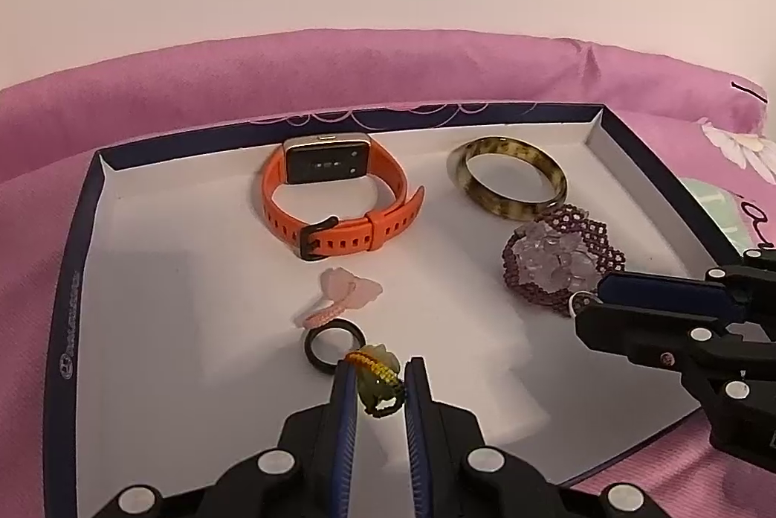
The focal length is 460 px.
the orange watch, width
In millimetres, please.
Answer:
66 mm
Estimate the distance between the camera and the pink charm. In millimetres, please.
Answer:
177 mm
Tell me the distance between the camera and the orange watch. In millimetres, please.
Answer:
211 mm
